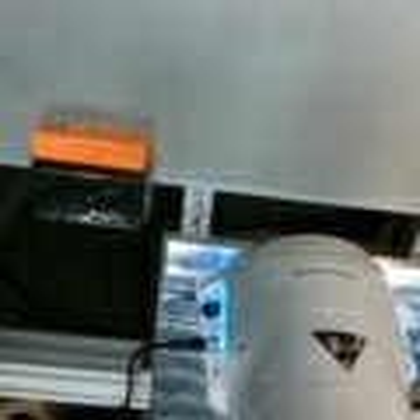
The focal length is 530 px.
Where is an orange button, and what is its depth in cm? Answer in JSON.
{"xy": [89, 145], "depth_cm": 27.1}
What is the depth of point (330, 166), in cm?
28.8
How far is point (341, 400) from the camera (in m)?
0.31
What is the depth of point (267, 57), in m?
0.26
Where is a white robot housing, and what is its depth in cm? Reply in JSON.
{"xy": [309, 341], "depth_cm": 34.6}
